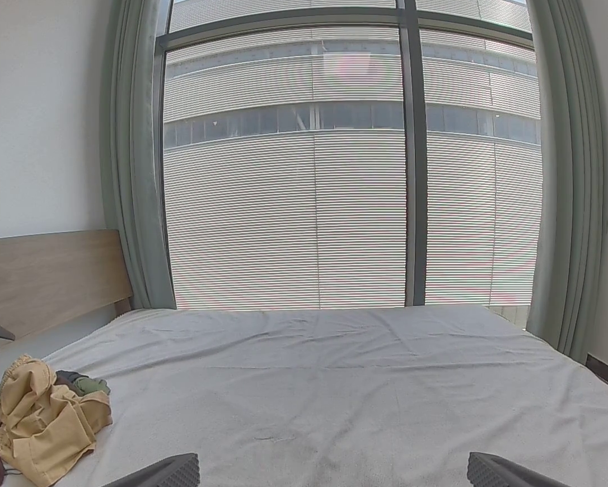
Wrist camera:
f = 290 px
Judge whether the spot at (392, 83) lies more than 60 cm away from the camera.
Yes.
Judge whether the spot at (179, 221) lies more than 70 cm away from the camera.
Yes.
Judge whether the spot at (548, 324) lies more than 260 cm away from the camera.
No.
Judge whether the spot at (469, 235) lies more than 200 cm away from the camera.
No.
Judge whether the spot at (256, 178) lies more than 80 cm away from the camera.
Yes.
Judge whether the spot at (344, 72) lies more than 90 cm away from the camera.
Yes.
